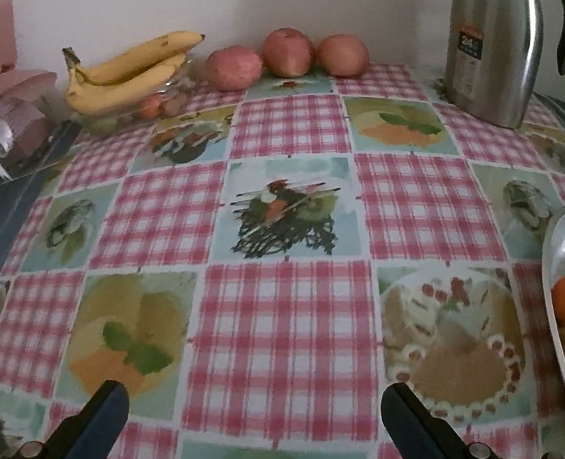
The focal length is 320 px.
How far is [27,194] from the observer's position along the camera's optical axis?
14.04 inches

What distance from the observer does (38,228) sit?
29.9 centimetres

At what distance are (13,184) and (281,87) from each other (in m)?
0.46

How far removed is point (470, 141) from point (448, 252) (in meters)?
0.17

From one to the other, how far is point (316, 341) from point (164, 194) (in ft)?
0.66

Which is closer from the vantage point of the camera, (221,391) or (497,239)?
(221,391)

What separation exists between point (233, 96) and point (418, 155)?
9.90 inches

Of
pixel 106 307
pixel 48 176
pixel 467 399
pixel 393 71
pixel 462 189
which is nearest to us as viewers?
pixel 467 399

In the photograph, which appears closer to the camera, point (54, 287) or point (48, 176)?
point (54, 287)

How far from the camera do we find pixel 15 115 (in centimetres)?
33.0

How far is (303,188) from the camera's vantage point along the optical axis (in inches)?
10.63

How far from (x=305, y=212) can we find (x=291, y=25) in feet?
1.09

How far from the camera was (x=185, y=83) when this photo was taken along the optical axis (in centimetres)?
37.2

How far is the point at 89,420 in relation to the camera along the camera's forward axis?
6.3 centimetres

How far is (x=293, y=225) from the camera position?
0.24m

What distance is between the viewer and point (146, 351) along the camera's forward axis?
0.629 ft

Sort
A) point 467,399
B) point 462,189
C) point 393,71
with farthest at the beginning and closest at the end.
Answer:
point 393,71
point 462,189
point 467,399

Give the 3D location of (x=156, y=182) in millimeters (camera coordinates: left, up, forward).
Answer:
(127, 52, 303)

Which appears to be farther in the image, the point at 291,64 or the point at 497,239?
the point at 291,64

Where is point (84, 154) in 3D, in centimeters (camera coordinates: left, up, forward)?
(27.6, 12.2, 37.7)

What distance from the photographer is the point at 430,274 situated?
20.5 centimetres

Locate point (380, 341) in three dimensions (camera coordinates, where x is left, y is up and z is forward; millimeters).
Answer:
(-63, -67, 181)

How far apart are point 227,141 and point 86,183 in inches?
7.12
